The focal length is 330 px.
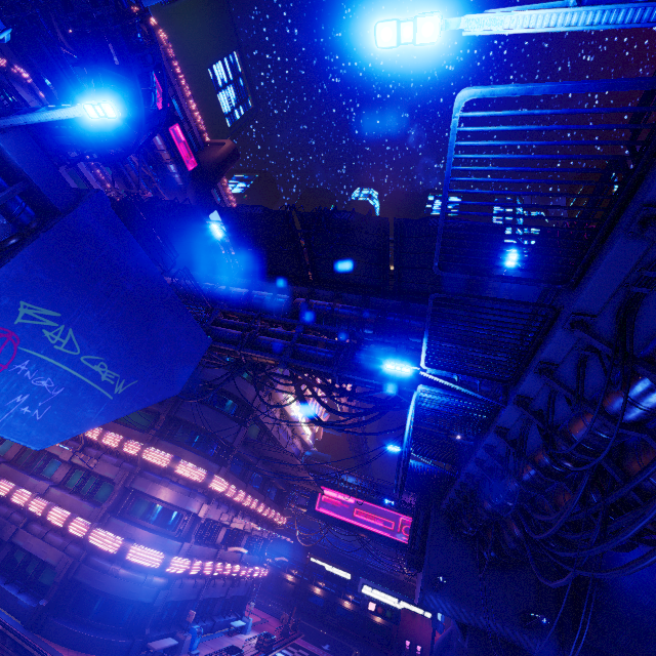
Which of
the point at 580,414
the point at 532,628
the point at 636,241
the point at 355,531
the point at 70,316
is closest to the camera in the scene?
the point at 636,241

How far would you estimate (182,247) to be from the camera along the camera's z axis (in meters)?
19.3

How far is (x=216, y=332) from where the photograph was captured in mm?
17156

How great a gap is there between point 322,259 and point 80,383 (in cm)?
1093

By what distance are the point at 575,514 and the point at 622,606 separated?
16.1 m

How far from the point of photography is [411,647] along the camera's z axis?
47.5m

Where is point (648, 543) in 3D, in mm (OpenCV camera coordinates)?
(7198, 4849, 7371)

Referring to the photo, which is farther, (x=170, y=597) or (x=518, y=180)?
(x=170, y=597)

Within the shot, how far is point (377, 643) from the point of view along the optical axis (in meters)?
48.5

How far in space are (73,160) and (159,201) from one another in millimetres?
8395

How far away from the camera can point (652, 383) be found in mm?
4980

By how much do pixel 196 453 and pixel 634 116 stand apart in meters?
24.6

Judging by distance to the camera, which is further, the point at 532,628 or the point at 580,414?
the point at 532,628

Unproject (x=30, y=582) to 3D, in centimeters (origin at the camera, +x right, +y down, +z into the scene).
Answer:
(-1638, 1401, 1805)

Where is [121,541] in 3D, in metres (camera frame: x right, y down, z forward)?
(-11.37, 11.77, 18.06)

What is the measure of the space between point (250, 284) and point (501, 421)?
48.2 ft

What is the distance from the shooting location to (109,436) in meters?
21.8

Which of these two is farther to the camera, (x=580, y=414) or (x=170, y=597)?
(x=170, y=597)

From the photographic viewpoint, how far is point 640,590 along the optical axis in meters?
17.4

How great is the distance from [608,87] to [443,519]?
22219mm

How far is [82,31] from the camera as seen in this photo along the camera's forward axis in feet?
45.7

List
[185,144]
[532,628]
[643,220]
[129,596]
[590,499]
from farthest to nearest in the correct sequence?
1. [185,144]
2. [129,596]
3. [532,628]
4. [590,499]
5. [643,220]

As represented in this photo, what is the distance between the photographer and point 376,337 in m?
15.1
